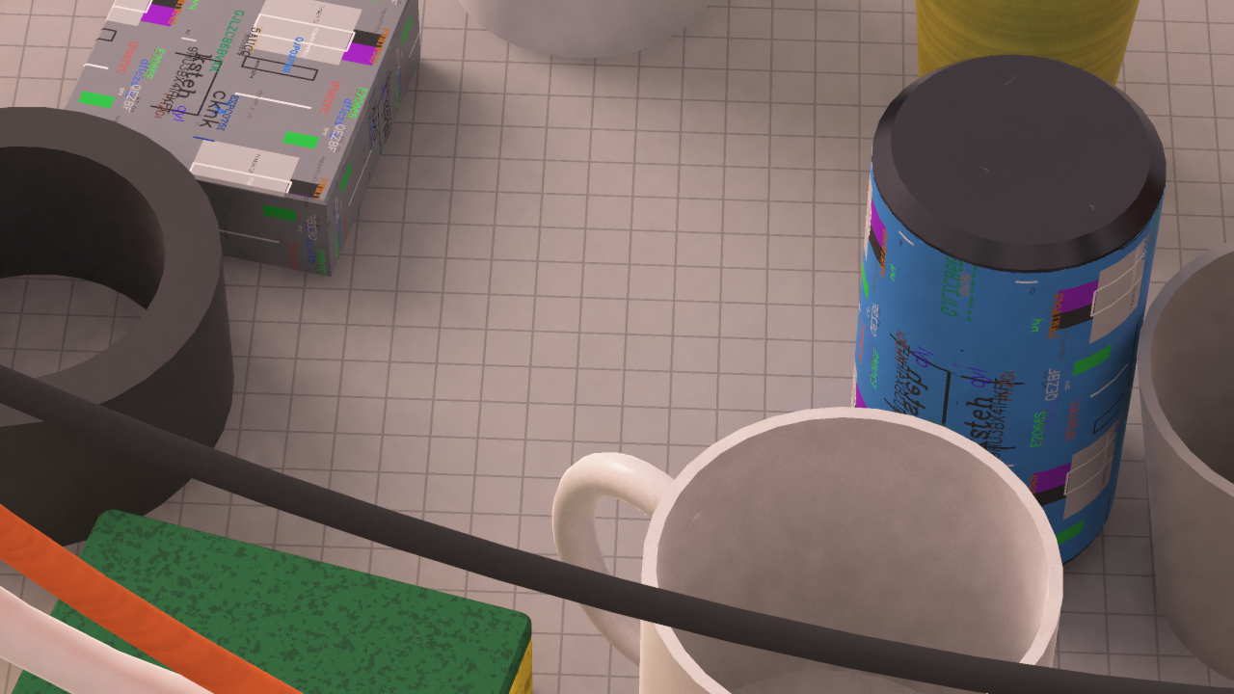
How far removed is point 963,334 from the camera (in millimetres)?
911

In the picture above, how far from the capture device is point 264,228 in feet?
3.400

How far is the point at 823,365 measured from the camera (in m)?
1.027

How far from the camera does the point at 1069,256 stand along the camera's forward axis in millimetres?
892

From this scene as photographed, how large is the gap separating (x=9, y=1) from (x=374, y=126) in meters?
0.120

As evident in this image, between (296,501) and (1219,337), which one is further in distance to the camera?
(1219,337)

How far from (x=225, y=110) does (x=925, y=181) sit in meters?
0.221

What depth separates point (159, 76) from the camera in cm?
105.1

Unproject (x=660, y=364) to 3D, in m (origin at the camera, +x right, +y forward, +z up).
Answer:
(0.011, 1.027, -0.004)

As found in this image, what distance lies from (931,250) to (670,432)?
13.5cm

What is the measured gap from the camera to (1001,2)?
3.265 feet

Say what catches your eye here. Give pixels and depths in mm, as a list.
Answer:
- mug (826, 549): 925 mm
- can (1013, 271): 892 mm

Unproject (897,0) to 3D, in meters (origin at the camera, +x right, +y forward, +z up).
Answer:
(0.076, 1.112, 0.095)

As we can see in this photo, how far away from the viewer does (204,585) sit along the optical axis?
945 millimetres

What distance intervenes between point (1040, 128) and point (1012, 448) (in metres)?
0.077

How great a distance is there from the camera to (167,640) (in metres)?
0.659

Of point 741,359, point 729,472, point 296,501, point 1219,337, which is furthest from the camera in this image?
point 741,359

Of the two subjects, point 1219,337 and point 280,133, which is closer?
point 1219,337
